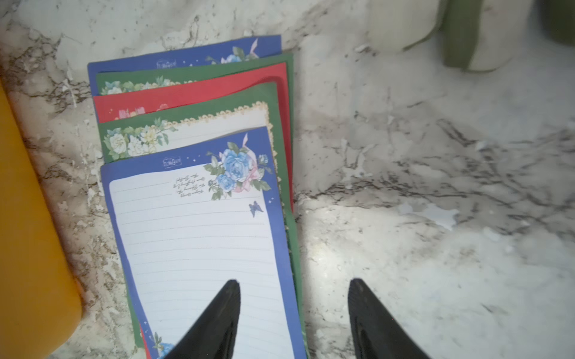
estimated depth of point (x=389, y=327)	6.6 cm
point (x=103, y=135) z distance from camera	17.4 cm
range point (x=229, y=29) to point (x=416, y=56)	11.9 cm
